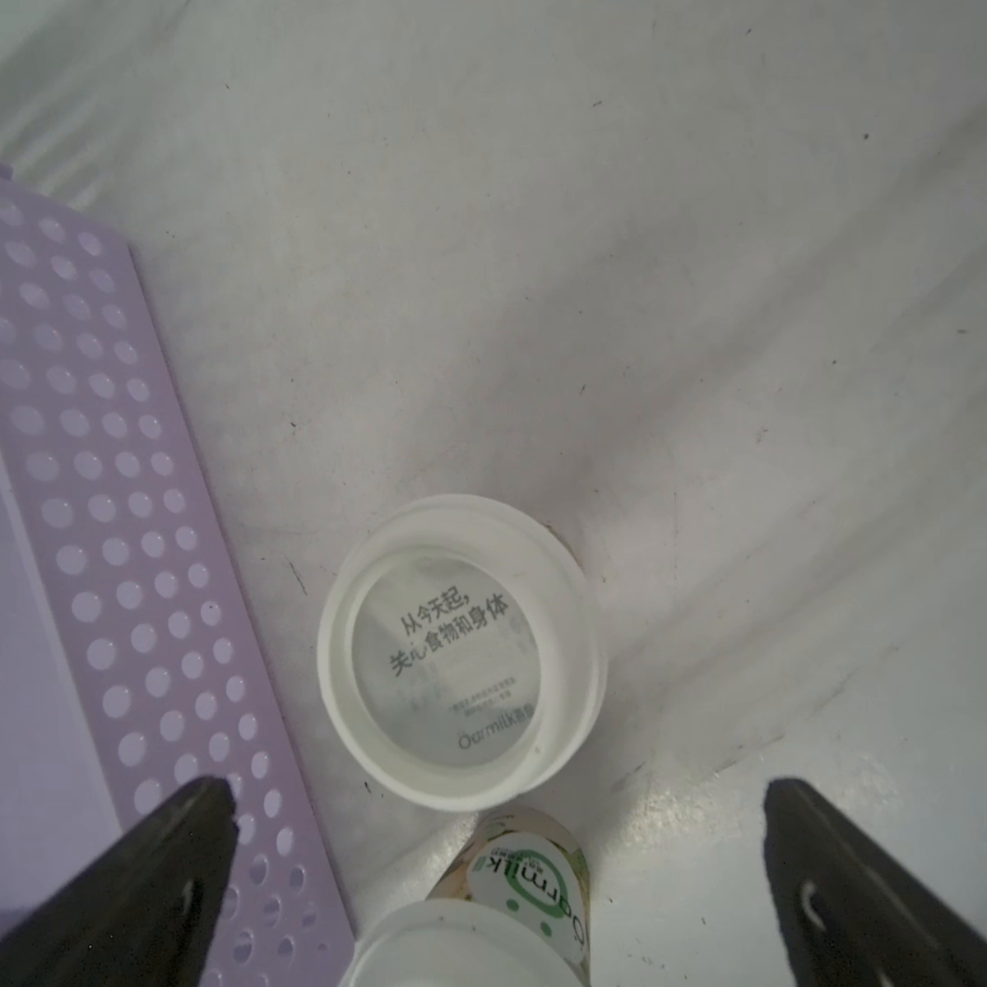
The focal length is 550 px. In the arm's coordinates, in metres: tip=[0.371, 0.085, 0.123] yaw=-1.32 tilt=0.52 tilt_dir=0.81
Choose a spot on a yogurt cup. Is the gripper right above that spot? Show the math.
Yogurt cup: at (461, 666)
Spot straight below the gripper: (540, 731)
Offset right in the picture ≈ -0.023 m
Offset up in the picture ≈ 0.009 m
Picture right, in the arm's axes = (cos(yaw), sin(yaw)) = (cos(-1.32), sin(-1.32)) = (0.248, -0.969)
Picture up, in the arm's axes = (-sin(yaw), cos(yaw)) = (0.969, 0.248)
Move = offset right × picture right + offset up × picture up = -0.023 × (0.248, -0.969) + 0.009 × (0.969, 0.248) = (0.003, 0.025) m
Target = tip + move = (0.371, 0.085) + (0.003, 0.025) = (0.374, 0.110) m
Length of the move = √(0.003² + 0.025²) = 0.025 m
Lined up (within 0.02 m)? 0.025 ≥ 0.02, so no
